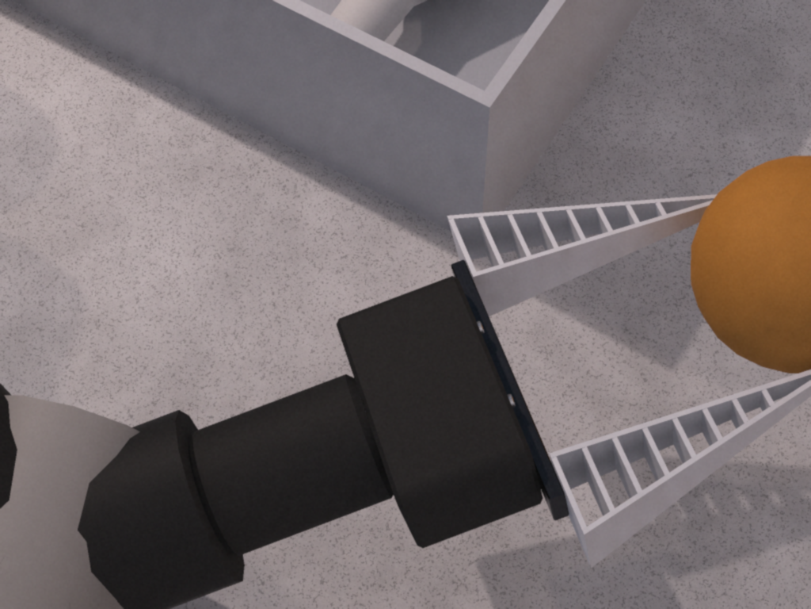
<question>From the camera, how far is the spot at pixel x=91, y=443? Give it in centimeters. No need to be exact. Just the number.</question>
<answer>45</answer>
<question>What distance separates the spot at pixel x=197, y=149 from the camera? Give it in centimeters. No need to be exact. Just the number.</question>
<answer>66</answer>
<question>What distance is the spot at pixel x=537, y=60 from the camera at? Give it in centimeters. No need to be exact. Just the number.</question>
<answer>56</answer>
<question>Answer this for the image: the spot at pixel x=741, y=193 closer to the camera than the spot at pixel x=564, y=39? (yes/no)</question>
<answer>yes</answer>
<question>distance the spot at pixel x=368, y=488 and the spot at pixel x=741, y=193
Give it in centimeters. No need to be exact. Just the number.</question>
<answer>17</answer>
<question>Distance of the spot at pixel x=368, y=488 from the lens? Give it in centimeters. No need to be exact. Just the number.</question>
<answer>46</answer>
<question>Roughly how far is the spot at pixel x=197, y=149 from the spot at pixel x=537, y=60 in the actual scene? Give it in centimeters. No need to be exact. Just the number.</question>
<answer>20</answer>
